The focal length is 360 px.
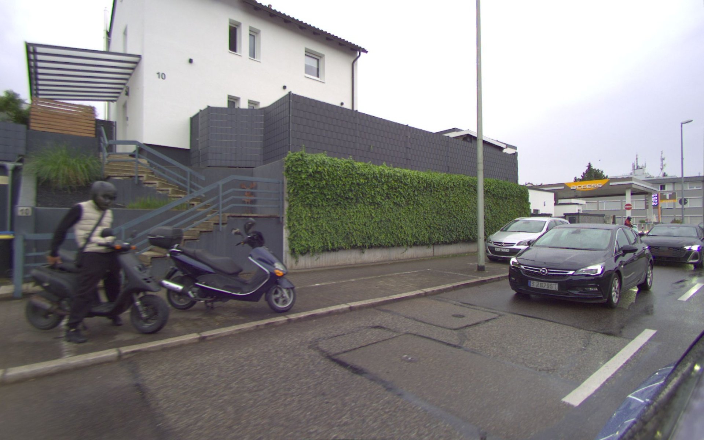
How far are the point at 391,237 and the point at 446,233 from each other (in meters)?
2.96

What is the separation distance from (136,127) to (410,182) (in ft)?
31.1

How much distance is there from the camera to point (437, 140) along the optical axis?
1444 cm

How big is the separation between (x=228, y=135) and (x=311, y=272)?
523 centimetres

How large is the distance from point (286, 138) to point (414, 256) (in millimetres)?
5992

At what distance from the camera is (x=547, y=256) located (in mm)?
6690

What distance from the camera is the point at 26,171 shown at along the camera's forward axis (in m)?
9.34

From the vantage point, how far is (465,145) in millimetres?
15666

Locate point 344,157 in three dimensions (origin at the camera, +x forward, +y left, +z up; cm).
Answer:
(1055, 9, 162)

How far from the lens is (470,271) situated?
31.5 feet

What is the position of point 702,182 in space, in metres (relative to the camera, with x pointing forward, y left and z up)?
(66.30, -64.64, 5.85)

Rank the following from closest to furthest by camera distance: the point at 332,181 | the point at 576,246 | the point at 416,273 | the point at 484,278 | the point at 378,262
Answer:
the point at 576,246 < the point at 484,278 < the point at 416,273 < the point at 332,181 < the point at 378,262

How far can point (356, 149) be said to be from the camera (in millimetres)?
11685

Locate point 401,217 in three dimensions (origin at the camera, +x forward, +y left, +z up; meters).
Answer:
(11.94, -1.79, -0.07)

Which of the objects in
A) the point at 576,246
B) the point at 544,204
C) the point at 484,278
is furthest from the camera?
the point at 544,204

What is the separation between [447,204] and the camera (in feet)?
44.5

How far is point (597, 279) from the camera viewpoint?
609 centimetres

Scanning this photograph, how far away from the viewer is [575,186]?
3609 cm

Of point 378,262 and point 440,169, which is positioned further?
point 440,169

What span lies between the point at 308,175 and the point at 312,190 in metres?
0.39

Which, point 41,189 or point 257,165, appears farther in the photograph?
point 257,165

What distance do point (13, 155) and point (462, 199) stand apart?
1428 cm

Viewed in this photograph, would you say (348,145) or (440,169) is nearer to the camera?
(348,145)
